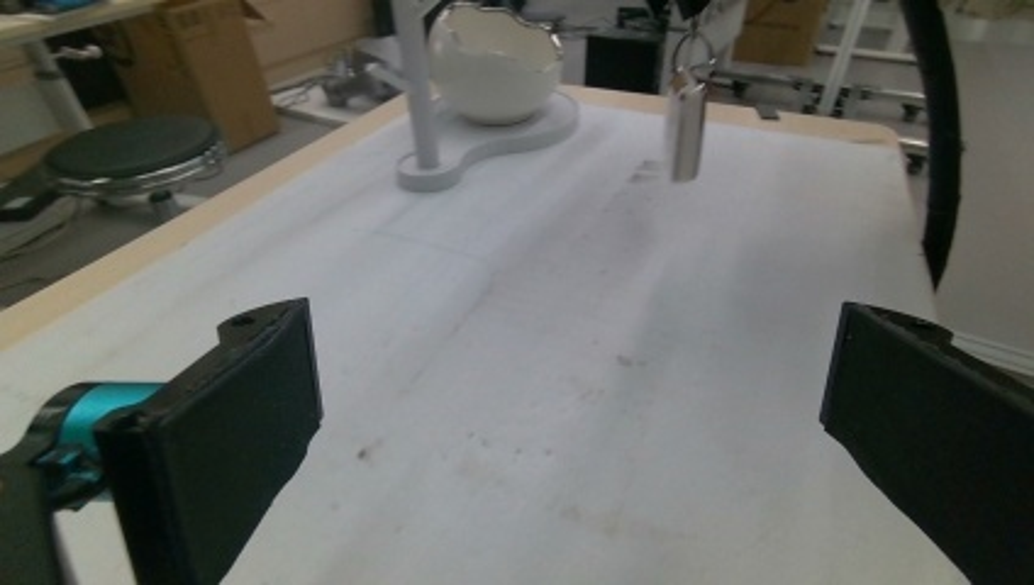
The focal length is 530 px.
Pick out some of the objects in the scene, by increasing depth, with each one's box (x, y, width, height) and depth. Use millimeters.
1. white bowl: [429, 2, 134, 122]; 474 mm
2. black round stool: [44, 117, 180, 105]; 994 mm
3. brown cardboard box: [115, 0, 163, 151]; 1804 mm

